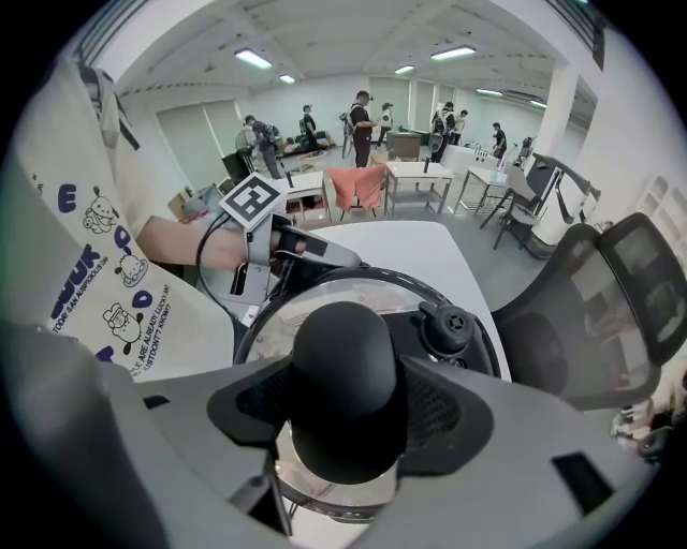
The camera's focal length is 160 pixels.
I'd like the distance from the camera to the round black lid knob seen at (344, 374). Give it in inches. 3.0 inches
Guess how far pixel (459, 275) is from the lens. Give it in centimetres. 41.1 centimetres
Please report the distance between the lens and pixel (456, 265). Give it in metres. 0.430 metres
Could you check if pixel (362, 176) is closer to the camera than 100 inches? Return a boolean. true
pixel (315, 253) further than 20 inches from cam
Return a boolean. false
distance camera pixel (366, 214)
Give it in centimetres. 215.2 centimetres
